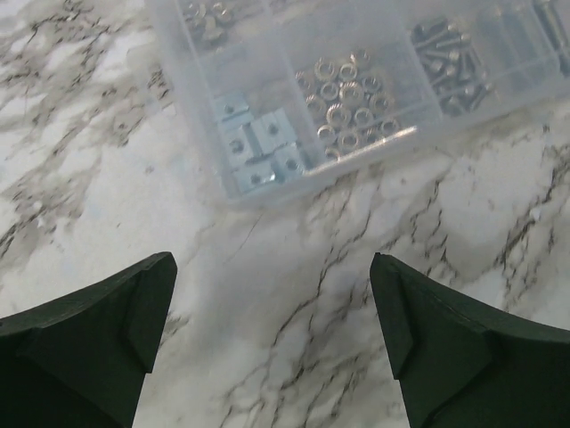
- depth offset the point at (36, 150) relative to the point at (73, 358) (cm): 11
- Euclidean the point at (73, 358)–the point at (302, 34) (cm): 18
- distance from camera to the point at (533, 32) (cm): 19
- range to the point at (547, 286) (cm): 18
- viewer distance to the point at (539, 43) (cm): 19
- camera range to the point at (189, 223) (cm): 18
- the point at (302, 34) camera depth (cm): 19
